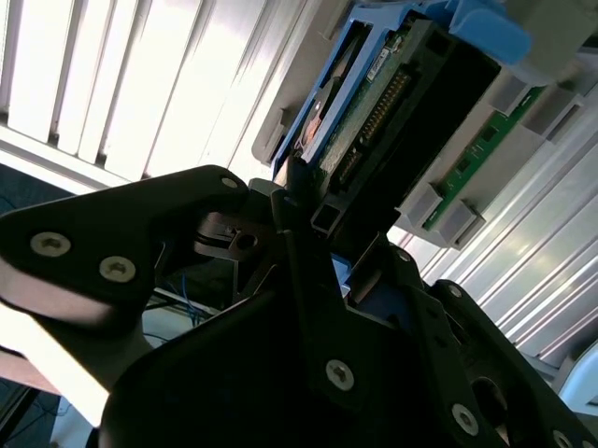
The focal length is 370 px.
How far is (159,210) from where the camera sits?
90 mm

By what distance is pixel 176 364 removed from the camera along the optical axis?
6.2cm

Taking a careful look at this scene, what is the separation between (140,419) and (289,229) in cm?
6.2

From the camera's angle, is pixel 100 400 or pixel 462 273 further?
pixel 462 273

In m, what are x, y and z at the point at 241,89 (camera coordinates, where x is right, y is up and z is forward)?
(-0.044, 0.102, 0.284)

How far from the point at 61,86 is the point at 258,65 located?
155 millimetres

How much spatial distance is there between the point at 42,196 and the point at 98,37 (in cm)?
121.5

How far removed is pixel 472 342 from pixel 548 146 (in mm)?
273

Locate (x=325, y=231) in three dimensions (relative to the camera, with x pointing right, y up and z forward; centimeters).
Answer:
(0.9, -0.3, 12.4)

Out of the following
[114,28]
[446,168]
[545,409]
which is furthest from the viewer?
[446,168]

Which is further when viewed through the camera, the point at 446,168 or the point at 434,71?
the point at 446,168

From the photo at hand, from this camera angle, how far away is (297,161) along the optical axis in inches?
6.20

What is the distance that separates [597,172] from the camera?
315 mm

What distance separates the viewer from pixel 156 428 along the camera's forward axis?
5.2 cm

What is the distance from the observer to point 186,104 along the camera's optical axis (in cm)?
29.1

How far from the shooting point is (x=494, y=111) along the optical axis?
0.280 metres

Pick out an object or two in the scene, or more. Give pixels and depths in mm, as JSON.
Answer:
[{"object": "disk", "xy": [374, 102], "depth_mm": 113}]

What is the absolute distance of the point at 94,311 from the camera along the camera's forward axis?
6.5 cm
